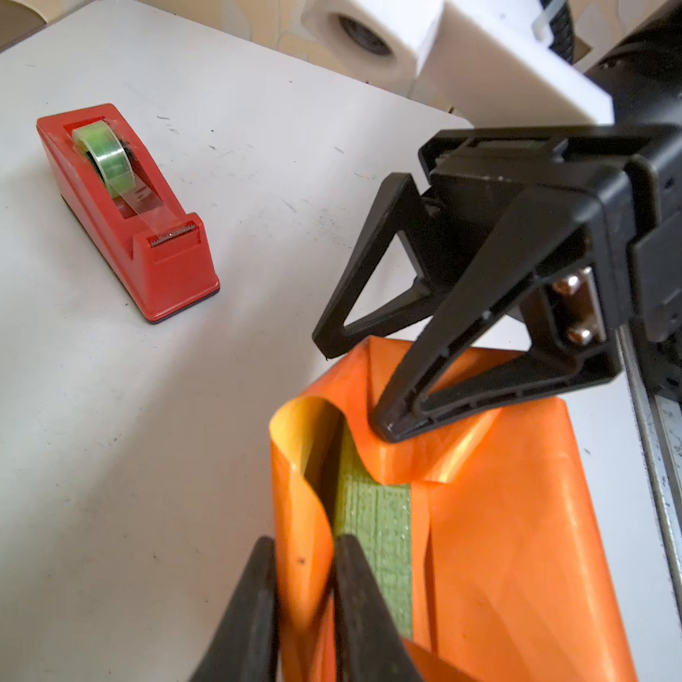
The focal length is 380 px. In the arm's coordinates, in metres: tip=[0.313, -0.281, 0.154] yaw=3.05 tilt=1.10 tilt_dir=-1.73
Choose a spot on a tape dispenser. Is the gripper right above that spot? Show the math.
Tape dispenser: at (125, 212)
Where the gripper would land: (307, 560)
Error right in the picture ~ -0.118 m
Error up in the picture ~ 0.211 m
Picture right, in the arm's axes = (cos(yaw), sin(yaw)) = (cos(3.05), sin(3.05)) = (-0.996, 0.091)
Picture up, in the arm's axes = (-sin(yaw), cos(yaw)) = (-0.091, -0.996)
Move = error right * picture right + error up * picture up = -0.118 * (-0.996, 0.091) + 0.211 * (-0.091, -0.996) = (0.098, -0.221) m
New position = tip + move = (0.313, -0.281) + (0.098, -0.221) = (0.411, -0.502) m
Distance to move = sqrt(0.098**2 + (-0.221)**2) = 0.242 m
Lined up (within 0.02 m)? 0.242 >= 0.02, so no
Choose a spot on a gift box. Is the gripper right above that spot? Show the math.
Gift box: at (374, 519)
Where the gripper would land: (307, 560)
Error right in the picture ~ 0.024 m
Error up in the picture ~ 0.013 m
Picture right, in the arm's axes = (cos(yaw), sin(yaw)) = (cos(3.05), sin(3.05)) = (-0.996, 0.091)
Picture up, in the arm's axes = (-sin(yaw), cos(yaw)) = (-0.091, -0.996)
Move = error right * picture right + error up * picture up = 0.024 * (-0.996, 0.091) + 0.013 * (-0.091, -0.996) = (-0.025, -0.011) m
New position = tip + move = (0.313, -0.281) + (-0.025, -0.011) = (0.288, -0.292) m
Distance to move = sqrt((-0.025)**2 + (-0.011)**2) = 0.027 m
Lined up (within 0.02 m)? 0.027 >= 0.02, so no
